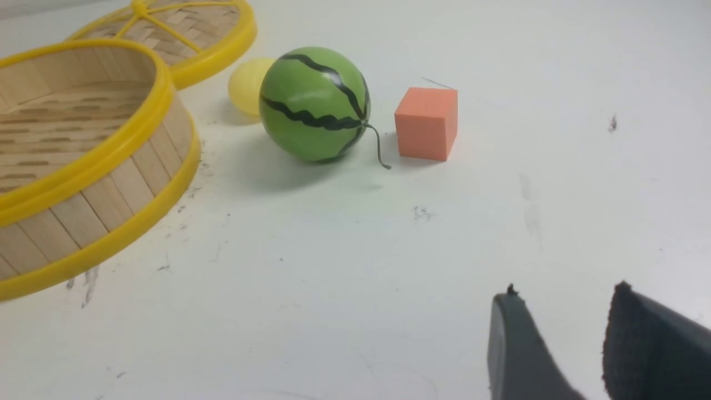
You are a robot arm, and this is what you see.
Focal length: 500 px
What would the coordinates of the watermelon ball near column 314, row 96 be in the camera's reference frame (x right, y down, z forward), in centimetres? -3.2, -7.1, 31.7
